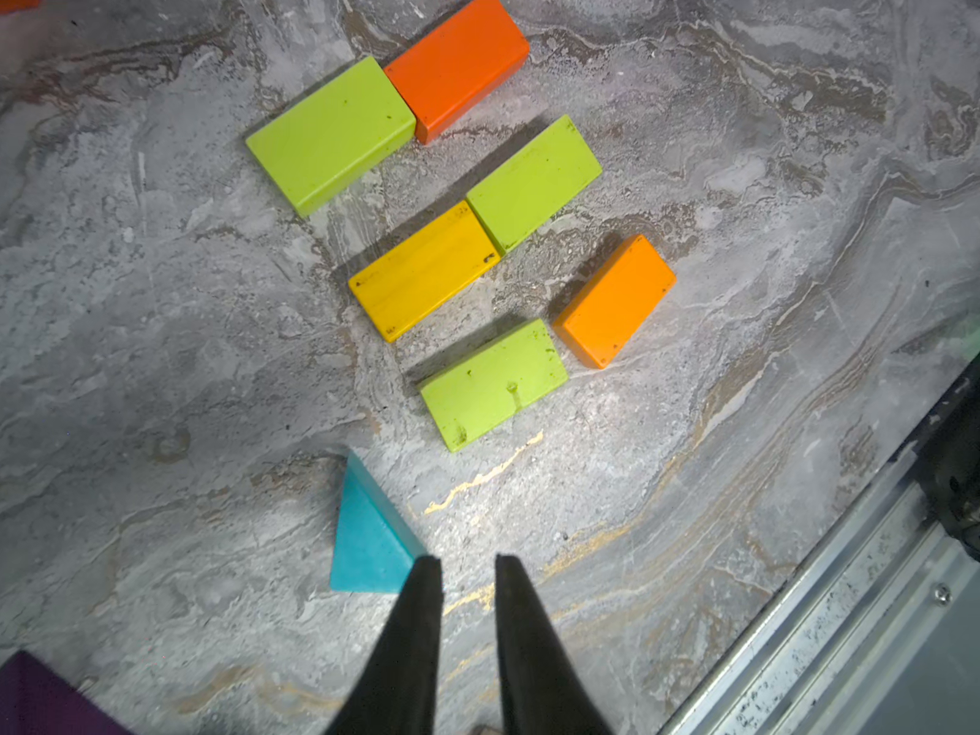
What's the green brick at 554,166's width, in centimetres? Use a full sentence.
To grasp the green brick at 554,166, the gripper must open about 2.8 centimetres.
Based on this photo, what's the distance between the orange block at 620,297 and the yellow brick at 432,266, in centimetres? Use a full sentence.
As the crow flies, the orange block at 620,297 to the yellow brick at 432,266 is 8.7 centimetres.
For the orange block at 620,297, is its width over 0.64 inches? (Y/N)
Y
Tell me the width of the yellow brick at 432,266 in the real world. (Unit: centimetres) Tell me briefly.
For the yellow brick at 432,266, the width is 2.8 centimetres.
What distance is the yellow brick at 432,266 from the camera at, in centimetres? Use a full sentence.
The camera is separated from the yellow brick at 432,266 by 17.0 centimetres.
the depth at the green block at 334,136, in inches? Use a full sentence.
Relative to the camera, the green block at 334,136 sits at a depth of 6.4 inches.
